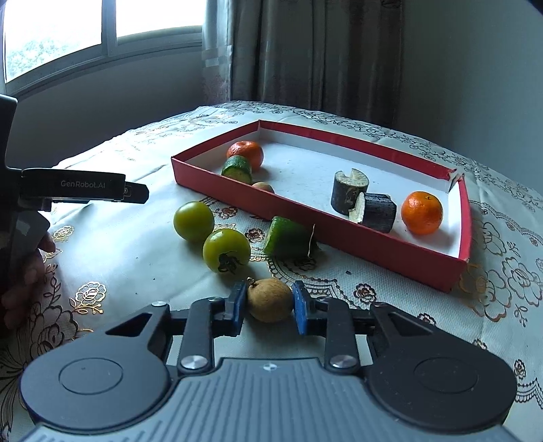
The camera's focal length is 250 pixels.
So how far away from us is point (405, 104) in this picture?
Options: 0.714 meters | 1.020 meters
1.020 meters
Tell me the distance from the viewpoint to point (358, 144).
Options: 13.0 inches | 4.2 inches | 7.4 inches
13.0 inches
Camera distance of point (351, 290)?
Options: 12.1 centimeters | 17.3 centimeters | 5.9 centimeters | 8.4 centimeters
17.3 centimeters
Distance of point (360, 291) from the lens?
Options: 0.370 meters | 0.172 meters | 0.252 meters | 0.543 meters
0.172 meters
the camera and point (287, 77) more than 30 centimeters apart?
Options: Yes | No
Yes
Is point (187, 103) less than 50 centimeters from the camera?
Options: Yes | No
No
